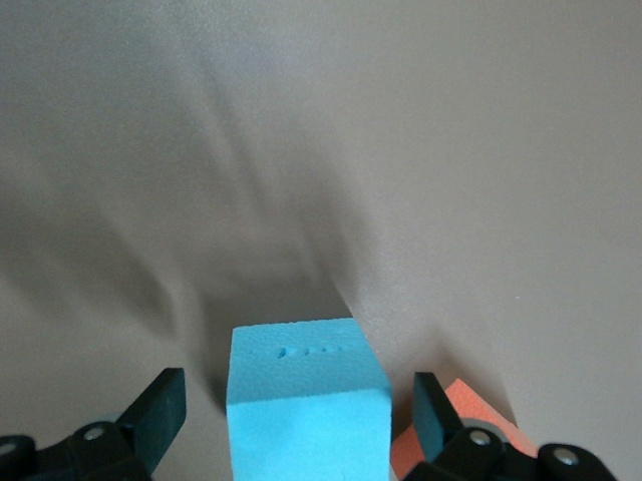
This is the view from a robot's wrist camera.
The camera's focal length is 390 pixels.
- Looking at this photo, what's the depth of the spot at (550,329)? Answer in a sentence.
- The image puts the spot at (550,329) at a depth of 21.8 cm.
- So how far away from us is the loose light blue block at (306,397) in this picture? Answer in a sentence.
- The loose light blue block at (306,397) appears at a camera distance of 13.4 cm.
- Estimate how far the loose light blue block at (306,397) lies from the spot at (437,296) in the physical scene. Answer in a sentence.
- Going straight from the spot at (437,296) to the loose light blue block at (306,397) covers 9.6 cm.
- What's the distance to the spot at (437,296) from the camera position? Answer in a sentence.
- The spot at (437,296) lies at roughly 20.0 cm from the camera.
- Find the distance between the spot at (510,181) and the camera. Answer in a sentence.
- Along the camera's viewing axis, the spot at (510,181) is 19.1 cm out.
